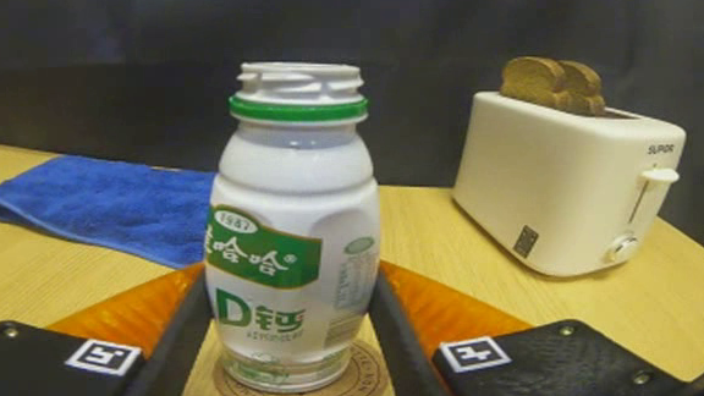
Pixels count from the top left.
What is the distance between the camera and the white toaster located at (566, 180)? It may not be in the frame, in which case answer "none".
=> ~23.2 cm
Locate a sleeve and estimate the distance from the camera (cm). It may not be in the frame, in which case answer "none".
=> none
